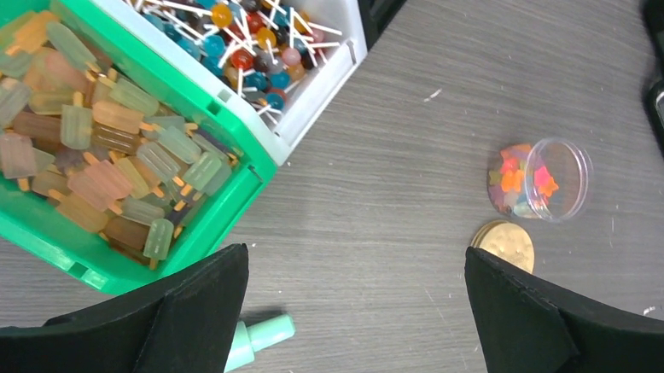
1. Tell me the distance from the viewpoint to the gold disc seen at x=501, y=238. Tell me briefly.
The gold disc seen at x=501, y=238 sits about 15.4 inches away.
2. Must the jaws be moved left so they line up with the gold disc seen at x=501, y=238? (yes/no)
No.
